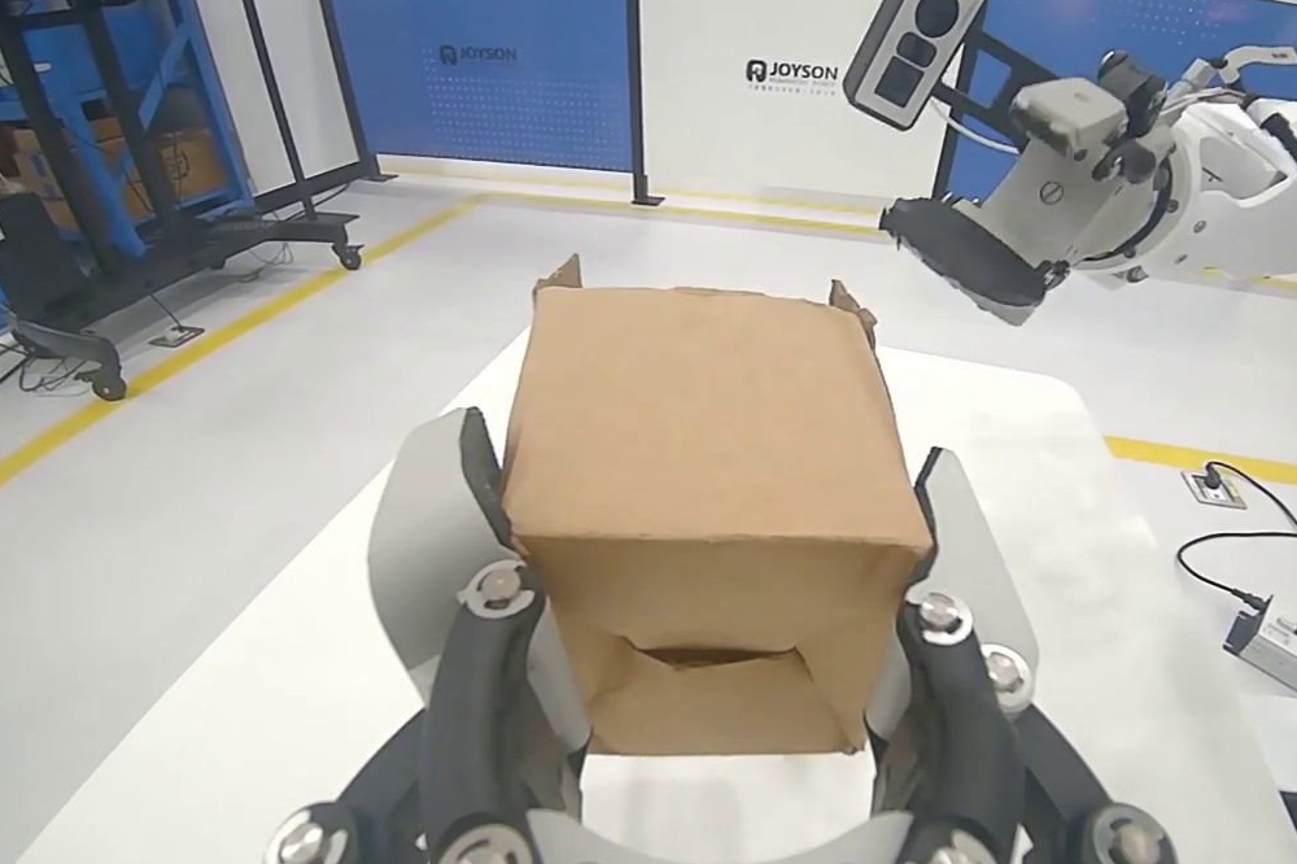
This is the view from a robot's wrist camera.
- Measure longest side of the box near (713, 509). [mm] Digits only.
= 97
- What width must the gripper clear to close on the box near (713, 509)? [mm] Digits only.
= 66
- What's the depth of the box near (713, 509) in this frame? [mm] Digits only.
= 95
